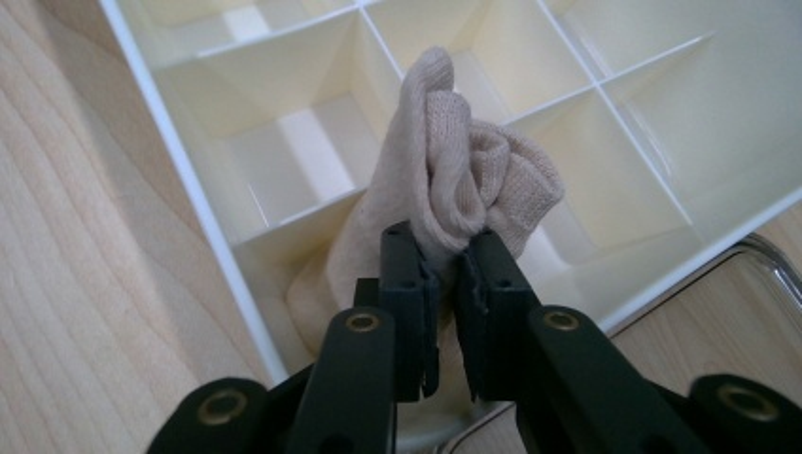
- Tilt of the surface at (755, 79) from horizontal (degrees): 87 degrees
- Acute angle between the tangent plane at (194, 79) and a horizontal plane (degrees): 86 degrees
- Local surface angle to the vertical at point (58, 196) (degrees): 90 degrees
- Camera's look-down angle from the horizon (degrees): 72 degrees
